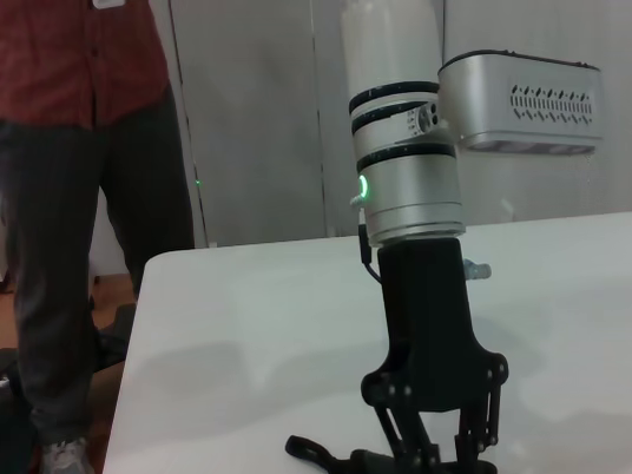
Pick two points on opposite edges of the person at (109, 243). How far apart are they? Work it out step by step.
Actual size ≈ 32.4 cm
Opposite edges: (13, 254), (192, 235)
Size in the image = sqrt((192 - 13)^2 + (254 - 235)^2) = 180 px
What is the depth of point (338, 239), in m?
0.752
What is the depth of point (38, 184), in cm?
109.3
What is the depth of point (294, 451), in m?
0.454
